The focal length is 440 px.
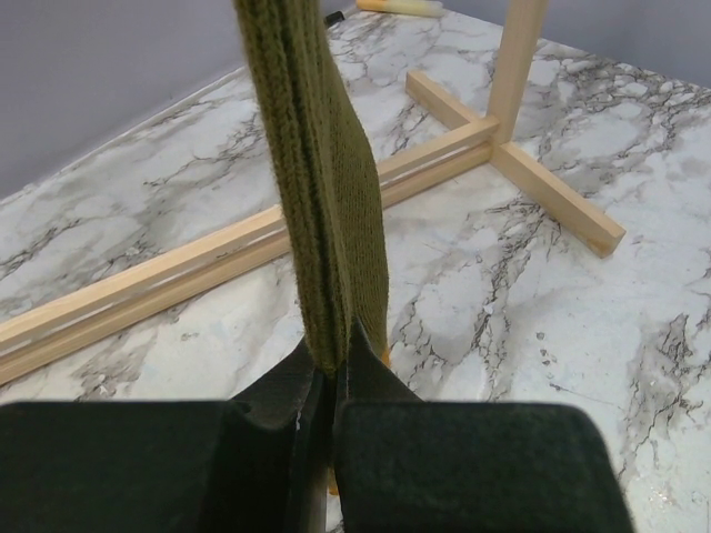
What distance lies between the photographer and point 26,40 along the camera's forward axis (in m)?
0.37

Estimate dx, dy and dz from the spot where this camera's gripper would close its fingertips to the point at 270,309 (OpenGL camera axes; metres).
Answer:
(-0.057, -0.008, -0.163)

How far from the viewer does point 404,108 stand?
0.45m

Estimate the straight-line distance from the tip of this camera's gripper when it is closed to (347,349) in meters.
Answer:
0.04

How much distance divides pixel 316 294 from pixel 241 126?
412 mm

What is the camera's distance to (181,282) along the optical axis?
30.3 centimetres

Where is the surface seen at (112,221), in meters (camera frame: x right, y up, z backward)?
(-0.214, 0.044, -0.376)

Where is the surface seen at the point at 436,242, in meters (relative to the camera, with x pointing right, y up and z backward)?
(0.060, 0.023, -0.341)

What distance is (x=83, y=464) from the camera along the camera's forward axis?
0.101 feet

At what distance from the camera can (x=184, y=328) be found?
0.31 meters

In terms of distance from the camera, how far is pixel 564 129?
41.9 centimetres

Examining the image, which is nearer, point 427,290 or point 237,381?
point 237,381

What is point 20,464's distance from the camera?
0.03 metres

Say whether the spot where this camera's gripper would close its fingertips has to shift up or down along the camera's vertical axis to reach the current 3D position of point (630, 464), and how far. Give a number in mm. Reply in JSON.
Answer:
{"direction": "down", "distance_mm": 88}

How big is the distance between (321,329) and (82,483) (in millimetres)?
65

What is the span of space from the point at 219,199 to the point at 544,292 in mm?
279

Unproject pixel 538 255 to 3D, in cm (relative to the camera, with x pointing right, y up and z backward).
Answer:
(13.6, 1.2, -32.9)

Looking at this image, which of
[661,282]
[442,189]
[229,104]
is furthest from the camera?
[229,104]

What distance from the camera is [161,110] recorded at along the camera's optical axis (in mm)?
477

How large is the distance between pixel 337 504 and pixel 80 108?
0.49 meters

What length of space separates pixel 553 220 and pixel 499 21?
1.218 feet

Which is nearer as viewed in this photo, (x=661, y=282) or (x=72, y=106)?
(x=661, y=282)

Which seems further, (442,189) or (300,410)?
(442,189)

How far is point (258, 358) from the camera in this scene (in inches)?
11.39

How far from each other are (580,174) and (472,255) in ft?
0.46

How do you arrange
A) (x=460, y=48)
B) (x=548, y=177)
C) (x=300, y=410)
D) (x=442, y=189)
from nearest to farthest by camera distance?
(x=300, y=410), (x=548, y=177), (x=442, y=189), (x=460, y=48)

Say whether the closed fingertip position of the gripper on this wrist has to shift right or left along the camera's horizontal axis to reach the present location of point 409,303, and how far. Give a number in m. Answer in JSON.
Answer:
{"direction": "right", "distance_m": 0.042}
